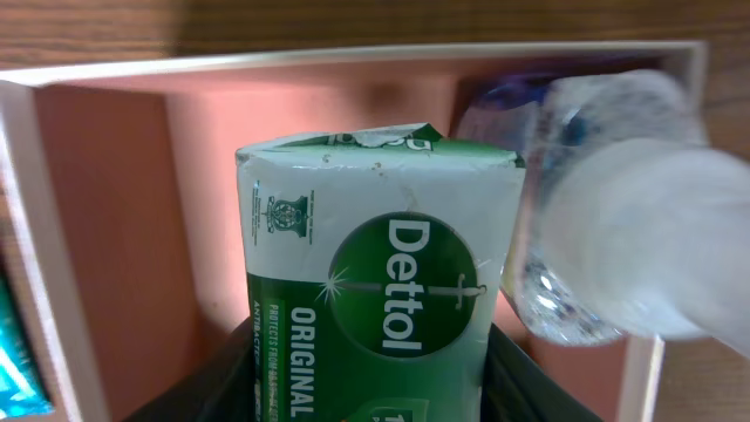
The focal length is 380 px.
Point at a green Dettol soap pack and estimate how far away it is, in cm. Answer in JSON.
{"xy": [379, 206], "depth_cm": 6.3}
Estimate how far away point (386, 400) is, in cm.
7.0
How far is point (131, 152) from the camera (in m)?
0.160
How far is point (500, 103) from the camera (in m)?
0.131
